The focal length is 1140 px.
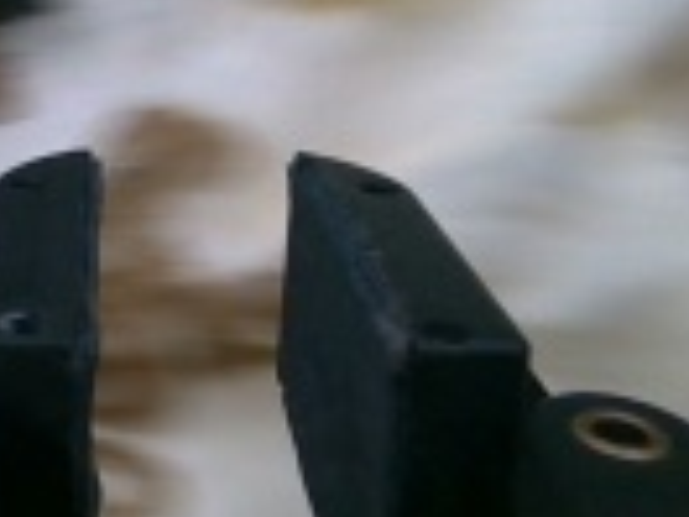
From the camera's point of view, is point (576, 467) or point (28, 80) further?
point (28, 80)

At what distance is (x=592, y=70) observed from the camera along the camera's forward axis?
217 mm

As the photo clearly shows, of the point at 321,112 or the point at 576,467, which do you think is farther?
the point at 321,112

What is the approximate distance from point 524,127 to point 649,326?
40mm

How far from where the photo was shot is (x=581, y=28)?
0.222 m

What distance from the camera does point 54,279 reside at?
3.10 inches

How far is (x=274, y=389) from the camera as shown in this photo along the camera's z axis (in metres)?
0.180

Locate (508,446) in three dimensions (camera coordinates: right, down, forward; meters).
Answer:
(0.010, 0.012, 0.076)

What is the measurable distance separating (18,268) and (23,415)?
1.2cm

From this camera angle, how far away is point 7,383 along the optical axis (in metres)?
0.071

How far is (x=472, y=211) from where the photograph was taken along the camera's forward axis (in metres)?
0.200

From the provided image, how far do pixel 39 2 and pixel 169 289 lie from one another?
58 millimetres

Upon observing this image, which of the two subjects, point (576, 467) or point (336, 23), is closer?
point (576, 467)

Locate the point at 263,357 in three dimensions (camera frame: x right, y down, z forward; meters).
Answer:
(-0.013, 0.016, 0.182)

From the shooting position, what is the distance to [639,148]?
209mm

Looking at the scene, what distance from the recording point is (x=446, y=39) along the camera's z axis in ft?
0.717

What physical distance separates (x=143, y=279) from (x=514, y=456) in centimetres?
11.9

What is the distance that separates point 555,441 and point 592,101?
0.487 ft

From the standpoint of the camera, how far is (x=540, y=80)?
215 mm

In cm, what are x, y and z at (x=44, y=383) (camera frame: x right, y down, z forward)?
(-1.9, 0.8, 7.1)

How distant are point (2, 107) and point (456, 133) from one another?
82 mm
